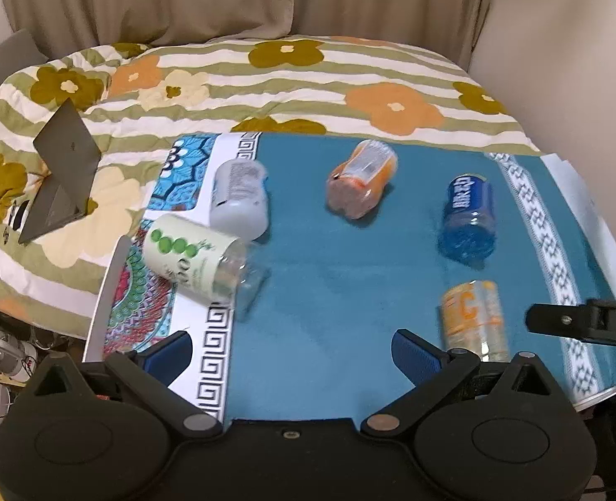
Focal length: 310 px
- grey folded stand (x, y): (x=63, y=177)
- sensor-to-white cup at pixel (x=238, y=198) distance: 287mm
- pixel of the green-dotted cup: (x=198, y=261)
